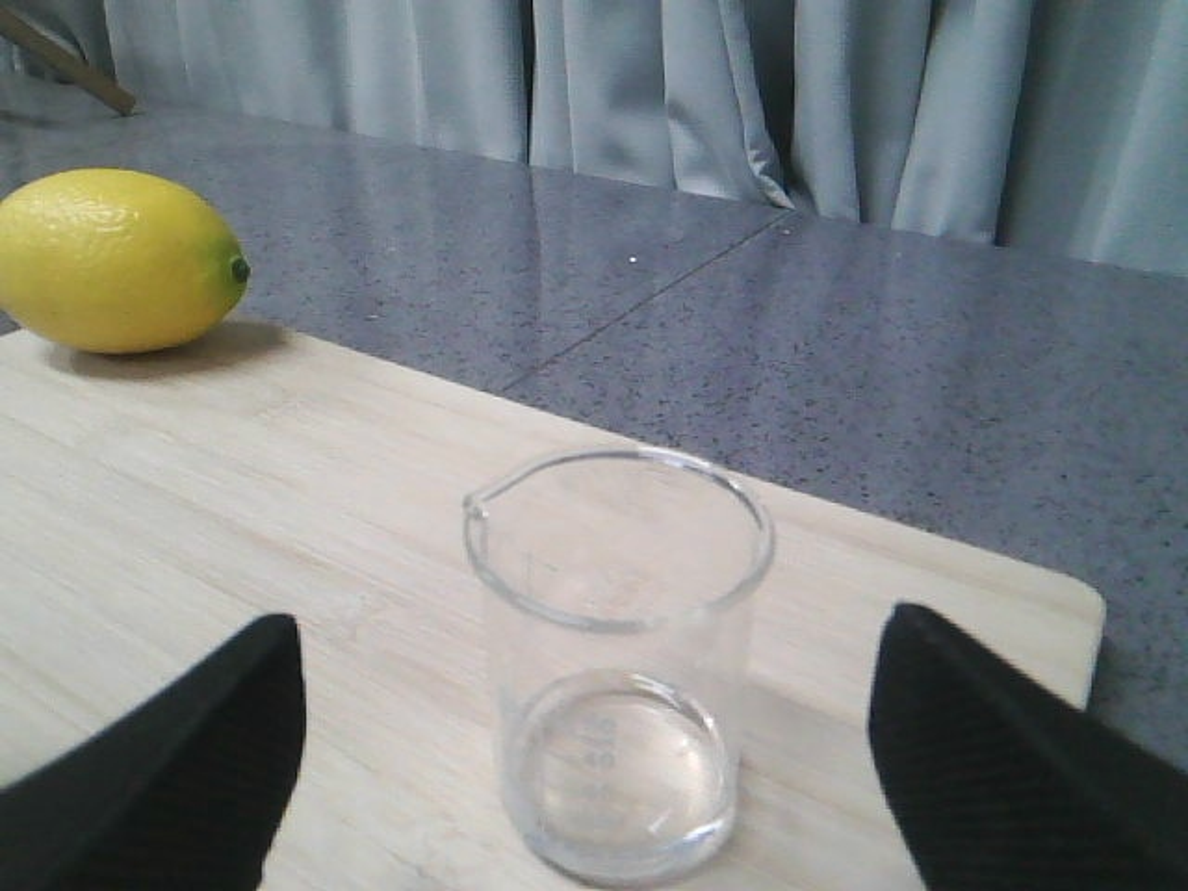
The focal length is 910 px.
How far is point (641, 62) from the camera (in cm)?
59.2
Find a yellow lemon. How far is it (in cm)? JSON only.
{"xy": [117, 260], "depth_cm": 29.4}
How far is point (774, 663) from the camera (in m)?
0.20
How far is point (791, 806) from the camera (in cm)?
16.7
